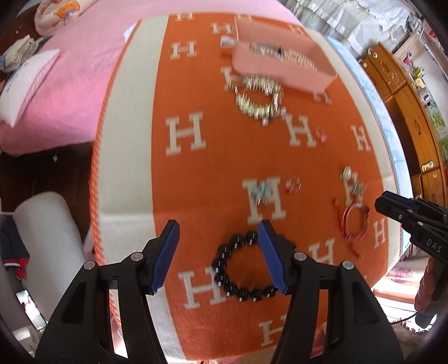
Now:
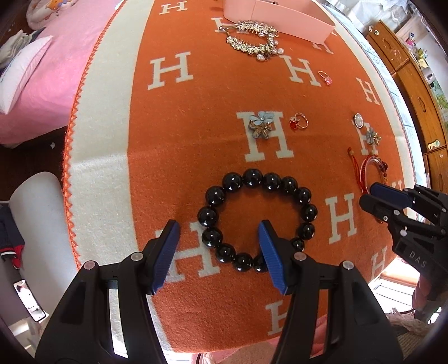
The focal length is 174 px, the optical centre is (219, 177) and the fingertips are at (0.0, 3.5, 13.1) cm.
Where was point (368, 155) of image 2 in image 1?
[351, 203]
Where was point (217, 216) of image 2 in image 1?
[226, 264]
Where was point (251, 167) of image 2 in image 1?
[252, 228]
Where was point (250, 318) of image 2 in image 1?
[247, 333]
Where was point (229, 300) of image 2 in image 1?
[231, 320]
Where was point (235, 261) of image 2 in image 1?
[238, 294]
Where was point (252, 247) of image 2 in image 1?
[250, 285]
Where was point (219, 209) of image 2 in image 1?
[227, 259]
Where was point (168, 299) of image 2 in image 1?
[185, 320]
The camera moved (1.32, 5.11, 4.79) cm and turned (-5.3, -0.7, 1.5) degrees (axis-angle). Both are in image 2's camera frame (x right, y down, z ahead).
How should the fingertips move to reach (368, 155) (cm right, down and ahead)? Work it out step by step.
Same point in image 1: (351, 203)
Lens distortion: too large to triangulate
Depth ≈ 17.2 cm
Right of the camera ≈ 20.4 cm
Down from the camera ≈ -3.0 cm
From the fingertips = (right, down, depth) - fingertips = (20.4, -3.0, 17.2) - (0.0, 3.5, 13.1) = (20.4, -6.5, 4.1) cm
Is that point where the fingertips would close? no
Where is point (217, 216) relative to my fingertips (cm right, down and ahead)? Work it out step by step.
Same point in image 1: (226, 264)
Lens distortion: too large to triangulate
Depth ≈ 14.0 cm
Right of the camera = (x - centre x) × depth / focal length = (217 - 219) × 14.0 / 174 = -0.2 cm
Down from the camera = (y - centre y) × depth / focal length = (216 - 177) × 14.0 / 174 = 3.1 cm
From the fingertips = (right, down, depth) - fingertips = (-0.2, 3.1, 14.0) - (0.0, 3.5, 13.1) = (-0.2, -0.4, 0.9) cm
Is that point where the fingertips would close? maybe
